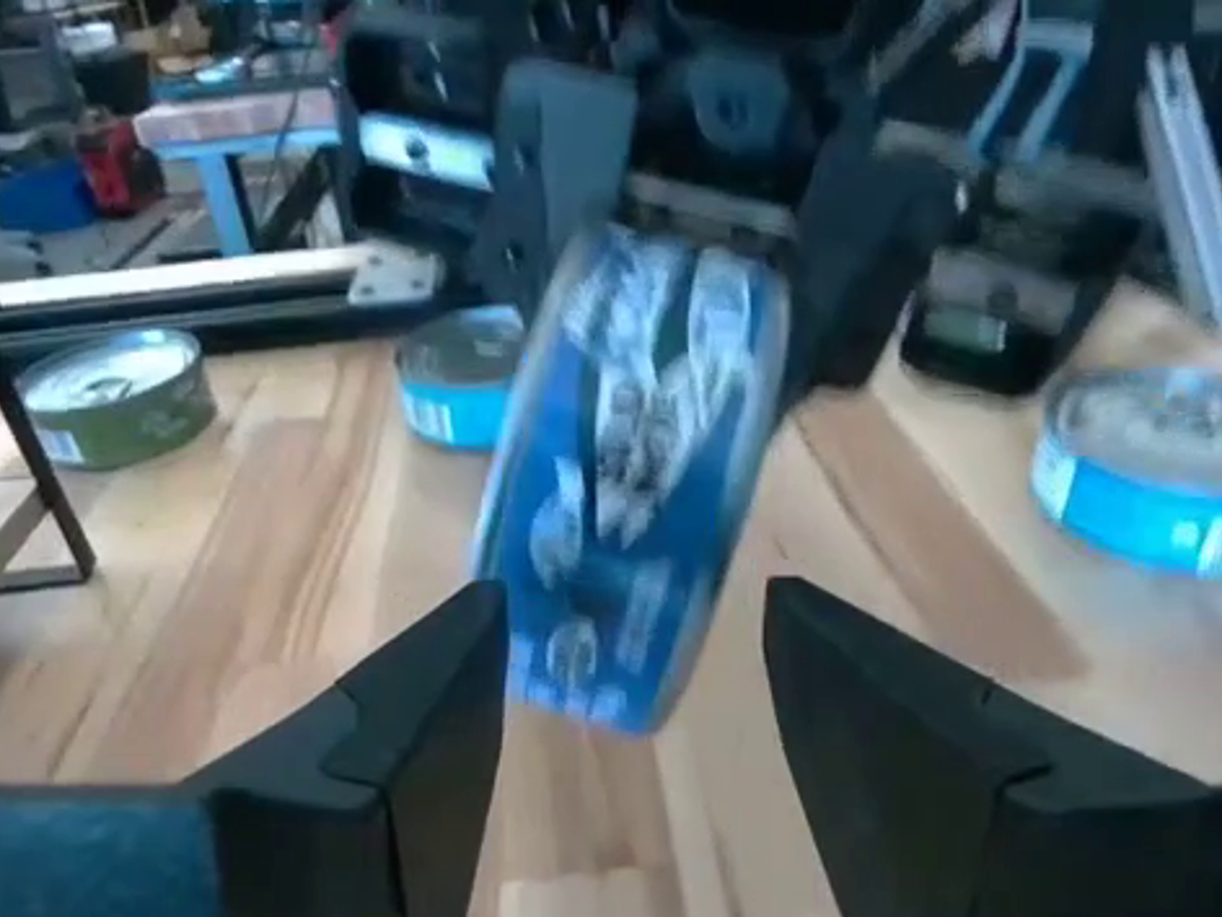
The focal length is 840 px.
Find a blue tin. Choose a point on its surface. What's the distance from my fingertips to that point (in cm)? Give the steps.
Where the fingertips would meet: at (647, 621), depth ≈ 11.0 cm
Blue tin: at (643, 423), depth ≈ 11.9 cm
Forward = object depth − fingertip depth = 11.9 − 11.0 = 0.9 cm
Right of the fingertips ≈ 0.0 cm
Down from the fingertips ≈ -2.6 cm
Distance = √(forward² + right² + down²) = √(0.9² + 0.0² + (-2.6)²) = 2.8 cm
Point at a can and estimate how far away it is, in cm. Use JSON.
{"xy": [1181, 467], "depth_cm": 27.4}
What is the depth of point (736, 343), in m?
0.119
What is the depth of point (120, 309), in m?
0.528
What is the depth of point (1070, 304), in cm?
18.5
